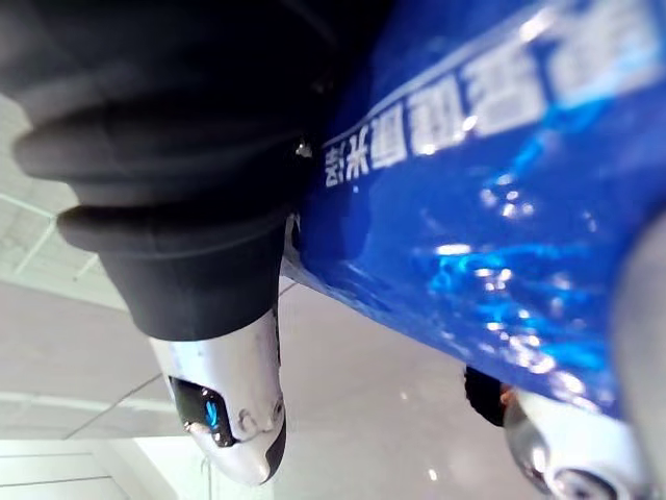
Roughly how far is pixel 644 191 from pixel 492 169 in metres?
0.019

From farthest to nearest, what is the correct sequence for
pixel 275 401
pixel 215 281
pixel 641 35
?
pixel 275 401 > pixel 215 281 > pixel 641 35

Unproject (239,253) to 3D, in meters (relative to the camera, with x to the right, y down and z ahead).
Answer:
(-0.017, -0.001, 0.063)

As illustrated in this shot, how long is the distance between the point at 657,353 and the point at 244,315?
0.223 feet

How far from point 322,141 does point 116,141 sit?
1.29 inches

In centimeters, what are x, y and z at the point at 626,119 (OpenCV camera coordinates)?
(3.8, -1.7, 3.8)

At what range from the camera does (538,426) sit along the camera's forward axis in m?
0.061

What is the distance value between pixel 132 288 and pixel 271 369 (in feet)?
0.127

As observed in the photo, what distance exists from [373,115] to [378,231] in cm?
1.8

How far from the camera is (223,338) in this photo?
7.3 cm

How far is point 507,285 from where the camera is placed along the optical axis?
1.67 inches

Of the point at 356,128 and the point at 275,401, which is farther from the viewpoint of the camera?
the point at 275,401

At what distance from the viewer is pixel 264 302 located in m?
0.073

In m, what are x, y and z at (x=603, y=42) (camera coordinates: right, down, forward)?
(0.035, -0.027, 0.039)

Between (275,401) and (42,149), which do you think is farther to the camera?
(275,401)

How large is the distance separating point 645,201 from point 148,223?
7.2 cm

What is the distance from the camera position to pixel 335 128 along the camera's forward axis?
0.182ft

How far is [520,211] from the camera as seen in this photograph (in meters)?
0.039

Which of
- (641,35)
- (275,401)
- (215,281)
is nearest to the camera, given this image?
(641,35)

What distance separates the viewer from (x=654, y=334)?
37 millimetres

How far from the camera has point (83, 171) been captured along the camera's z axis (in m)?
0.050

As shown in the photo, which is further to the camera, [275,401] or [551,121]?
[275,401]

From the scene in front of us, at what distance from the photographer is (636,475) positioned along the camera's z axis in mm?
47
